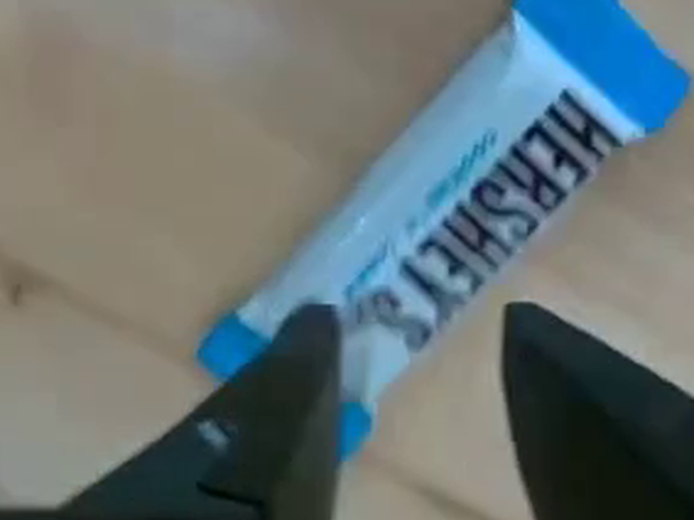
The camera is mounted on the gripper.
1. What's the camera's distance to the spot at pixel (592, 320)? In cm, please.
15 cm
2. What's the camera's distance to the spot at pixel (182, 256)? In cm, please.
15 cm
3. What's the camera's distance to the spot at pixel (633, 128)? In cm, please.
13 cm
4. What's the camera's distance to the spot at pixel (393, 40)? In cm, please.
13 cm
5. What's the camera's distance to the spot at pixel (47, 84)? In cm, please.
14 cm
